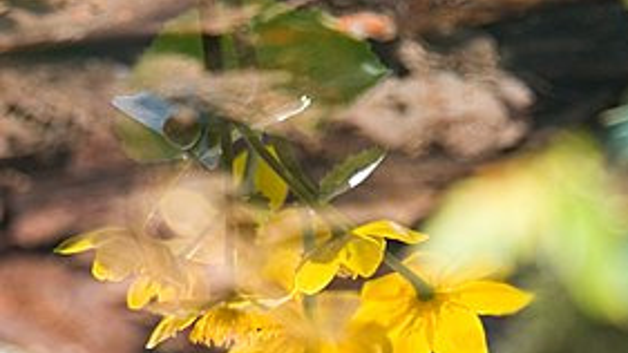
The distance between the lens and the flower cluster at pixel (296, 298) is 0.489 m.
